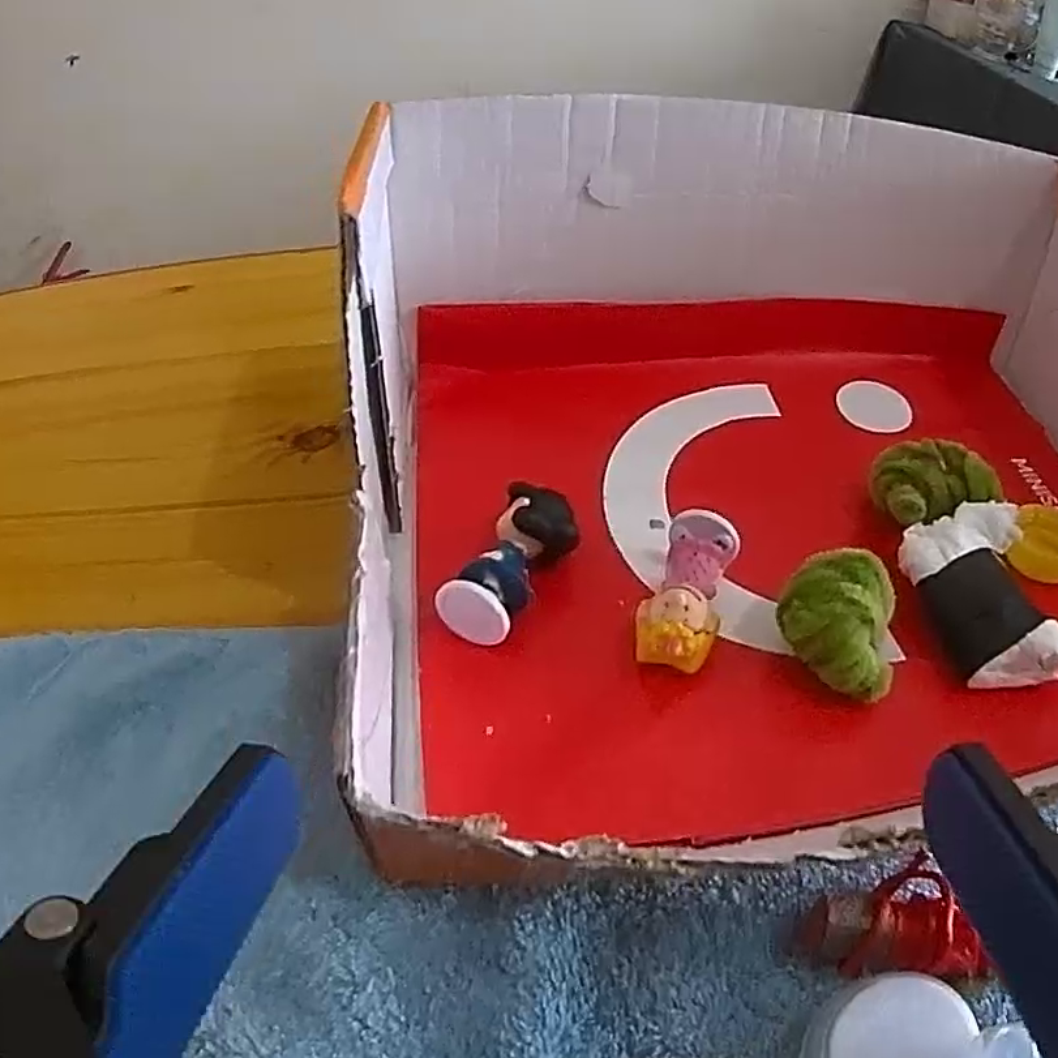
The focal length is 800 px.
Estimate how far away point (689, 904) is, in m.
0.167
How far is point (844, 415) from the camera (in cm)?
30.6
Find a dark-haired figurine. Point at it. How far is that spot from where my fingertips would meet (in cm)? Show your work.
Where the fingertips would meet: pixel (609, 735), depth ≈ 13.1 cm
Dark-haired figurine: pixel (480, 602), depth ≈ 20.4 cm
Ahead = object depth - fingertip depth = 20.4 - 13.1 = 7.3 cm
Right of the fingertips ≈ -3.3 cm
Down from the fingertips ≈ -1.5 cm
Distance = sqrt(ahead^2 + right^2 + down^2) = sqrt(7.3^2 + (-3.3)^2 + (-1.5)^2) = 8.2 cm
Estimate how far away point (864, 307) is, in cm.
31.9
